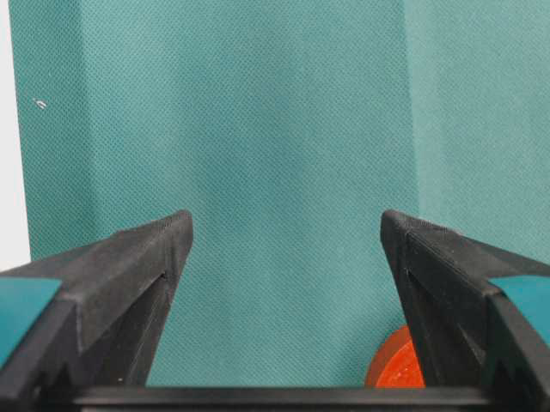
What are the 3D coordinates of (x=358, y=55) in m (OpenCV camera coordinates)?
(0.037, -0.059, 0.220)

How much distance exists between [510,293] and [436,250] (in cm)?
2.7

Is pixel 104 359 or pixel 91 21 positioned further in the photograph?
pixel 91 21

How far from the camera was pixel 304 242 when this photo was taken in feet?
0.726

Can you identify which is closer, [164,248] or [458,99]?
[164,248]

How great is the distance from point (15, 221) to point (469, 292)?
146 millimetres

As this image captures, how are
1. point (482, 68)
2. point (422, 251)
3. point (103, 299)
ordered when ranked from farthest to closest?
point (482, 68) → point (422, 251) → point (103, 299)

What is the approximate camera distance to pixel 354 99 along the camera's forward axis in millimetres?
220

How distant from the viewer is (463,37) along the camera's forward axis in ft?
0.721

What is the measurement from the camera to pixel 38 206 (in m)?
0.221

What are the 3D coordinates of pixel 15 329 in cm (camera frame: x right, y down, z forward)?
(-4.1, 2.1, 9.0)

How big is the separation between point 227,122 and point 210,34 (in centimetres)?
3.6

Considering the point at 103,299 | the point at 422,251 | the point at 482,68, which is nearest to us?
the point at 103,299

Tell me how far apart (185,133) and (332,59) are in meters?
0.066

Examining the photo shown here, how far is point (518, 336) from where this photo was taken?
3.42 inches

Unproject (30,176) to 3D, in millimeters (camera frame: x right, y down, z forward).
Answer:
(-95, -11, 221)

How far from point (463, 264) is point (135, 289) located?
0.230 ft

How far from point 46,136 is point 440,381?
6.88 inches

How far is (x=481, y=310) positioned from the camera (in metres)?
0.098

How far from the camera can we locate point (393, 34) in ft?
0.721

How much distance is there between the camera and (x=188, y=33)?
22.0cm

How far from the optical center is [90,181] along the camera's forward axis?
221mm

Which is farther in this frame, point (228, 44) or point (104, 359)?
point (228, 44)
